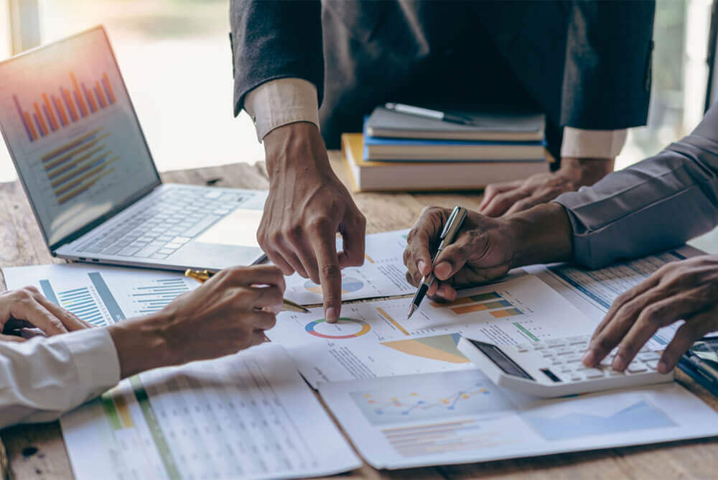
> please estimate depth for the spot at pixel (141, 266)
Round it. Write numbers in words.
One hundred fourteen centimetres
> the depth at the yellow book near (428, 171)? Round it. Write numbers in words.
One hundred forty centimetres
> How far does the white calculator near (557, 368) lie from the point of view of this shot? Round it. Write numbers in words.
Ninety-one centimetres
